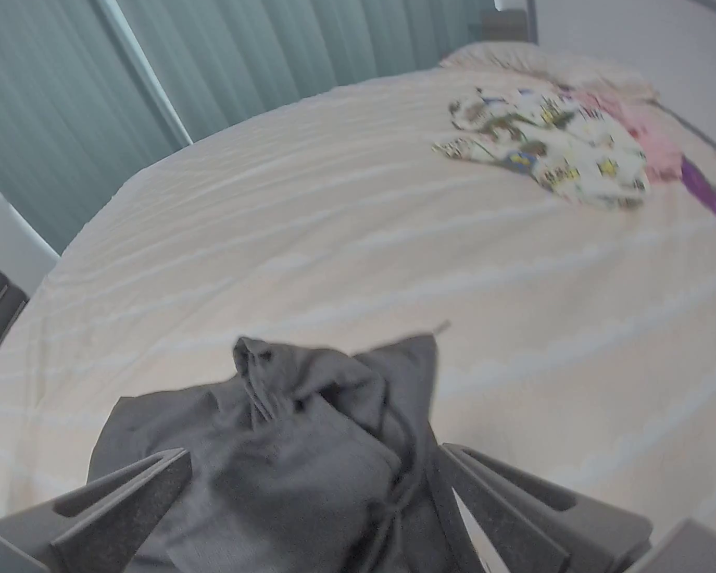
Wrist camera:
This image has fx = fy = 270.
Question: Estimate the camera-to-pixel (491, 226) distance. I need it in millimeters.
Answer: Pixel (491, 226) sits about 263 mm away.

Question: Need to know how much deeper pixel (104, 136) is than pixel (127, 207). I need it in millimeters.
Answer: 401 mm behind.

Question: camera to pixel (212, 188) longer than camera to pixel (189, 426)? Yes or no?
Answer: yes

